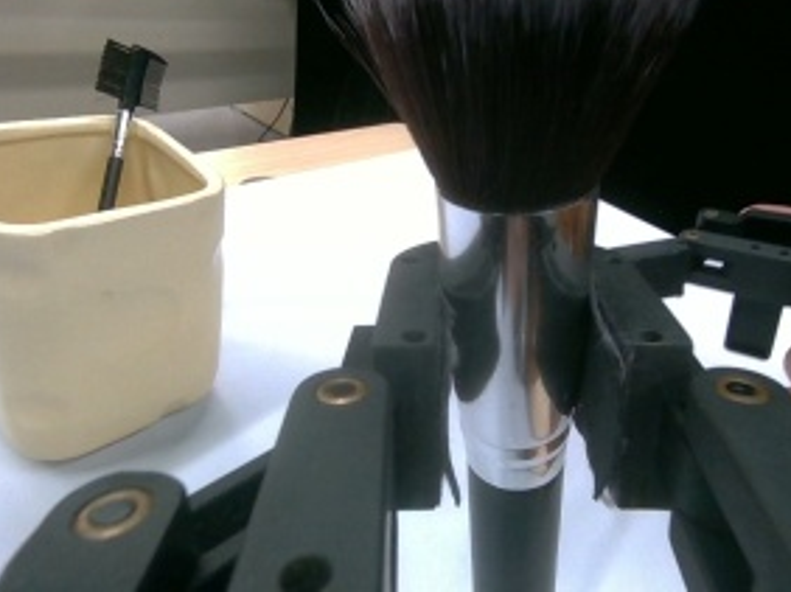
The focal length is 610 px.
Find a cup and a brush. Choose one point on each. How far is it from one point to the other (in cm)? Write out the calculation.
Cup: pixel (82, 287), depth ~ 19.6 cm
Brush: pixel (511, 23), depth ~ 6.3 cm
Difference across the image ~ 13.0 cm
Depth difference = 19.6 - 6.3 = 13.3 cm
Total distance = sqrt(difference across the image**2 + depth difference**2) = sqrt(13.0**2 + 13.3**2) = 18.6 cm
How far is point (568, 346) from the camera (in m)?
0.088
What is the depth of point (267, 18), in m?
1.679
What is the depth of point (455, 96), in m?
0.069
